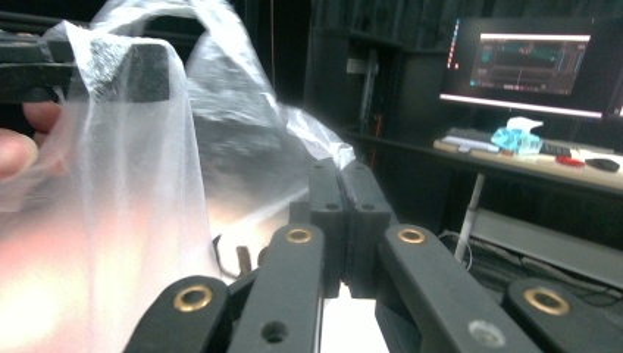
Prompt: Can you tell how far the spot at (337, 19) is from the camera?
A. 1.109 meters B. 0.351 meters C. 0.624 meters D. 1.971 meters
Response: D

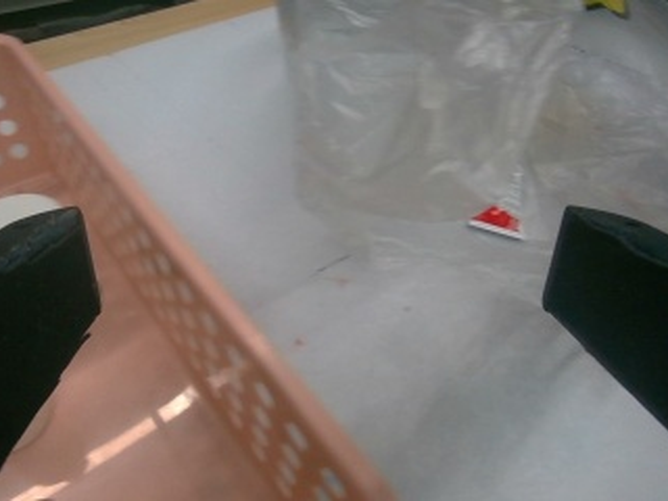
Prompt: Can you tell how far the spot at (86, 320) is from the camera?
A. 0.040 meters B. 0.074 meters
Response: B

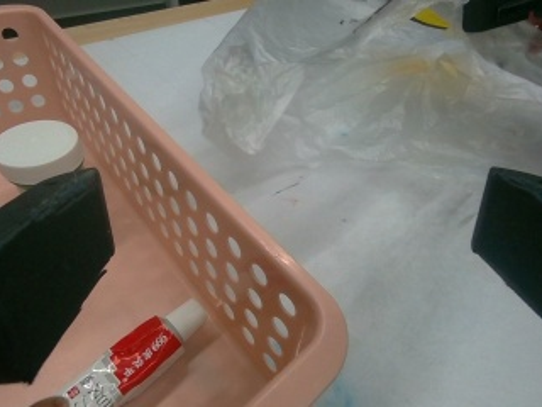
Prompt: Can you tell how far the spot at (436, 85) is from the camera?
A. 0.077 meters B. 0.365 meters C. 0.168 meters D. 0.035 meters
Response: B

